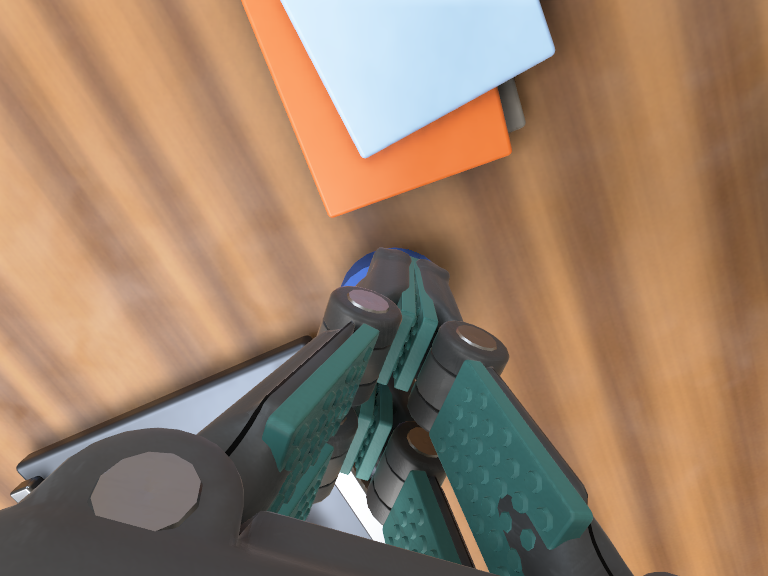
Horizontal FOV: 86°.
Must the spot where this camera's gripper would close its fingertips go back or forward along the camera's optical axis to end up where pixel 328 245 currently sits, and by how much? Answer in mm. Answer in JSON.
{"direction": "forward", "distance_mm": 73}

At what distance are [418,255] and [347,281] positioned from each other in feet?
0.123

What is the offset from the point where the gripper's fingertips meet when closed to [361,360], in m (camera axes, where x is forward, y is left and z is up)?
(-0.055, 0.005, 0.005)

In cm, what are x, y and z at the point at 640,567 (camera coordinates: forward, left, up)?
(27.5, -17.1, -18.6)

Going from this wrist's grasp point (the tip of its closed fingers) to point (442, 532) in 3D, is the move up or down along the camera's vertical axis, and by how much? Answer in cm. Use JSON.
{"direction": "down", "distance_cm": 2.9}

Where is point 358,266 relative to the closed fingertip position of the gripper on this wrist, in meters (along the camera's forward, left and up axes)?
(0.063, 0.013, 0.027)

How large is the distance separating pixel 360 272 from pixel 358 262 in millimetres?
17

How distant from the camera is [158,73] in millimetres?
176

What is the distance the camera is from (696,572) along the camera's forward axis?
275 mm

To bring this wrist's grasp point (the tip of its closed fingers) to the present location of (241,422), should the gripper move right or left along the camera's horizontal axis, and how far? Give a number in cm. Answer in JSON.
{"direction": "left", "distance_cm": 1.8}

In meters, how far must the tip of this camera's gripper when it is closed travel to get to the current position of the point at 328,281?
0.087

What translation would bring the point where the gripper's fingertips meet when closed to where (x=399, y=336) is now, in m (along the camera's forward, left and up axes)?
(-0.035, -0.003, 0.006)

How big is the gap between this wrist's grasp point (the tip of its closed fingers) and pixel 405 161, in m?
0.082

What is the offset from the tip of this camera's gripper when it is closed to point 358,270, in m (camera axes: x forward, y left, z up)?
(0.056, 0.012, 0.025)

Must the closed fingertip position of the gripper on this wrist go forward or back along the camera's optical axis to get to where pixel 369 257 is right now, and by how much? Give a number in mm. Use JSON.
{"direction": "forward", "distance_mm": 66}

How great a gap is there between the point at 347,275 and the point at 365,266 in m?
0.017

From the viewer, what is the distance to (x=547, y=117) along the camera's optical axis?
17.7 cm

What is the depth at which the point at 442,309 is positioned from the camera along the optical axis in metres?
0.100

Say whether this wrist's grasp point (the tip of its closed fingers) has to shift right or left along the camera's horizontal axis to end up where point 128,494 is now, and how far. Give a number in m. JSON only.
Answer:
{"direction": "left", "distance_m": 0.022}

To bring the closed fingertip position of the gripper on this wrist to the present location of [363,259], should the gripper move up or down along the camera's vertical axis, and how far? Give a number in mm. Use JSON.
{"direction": "up", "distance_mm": 31}
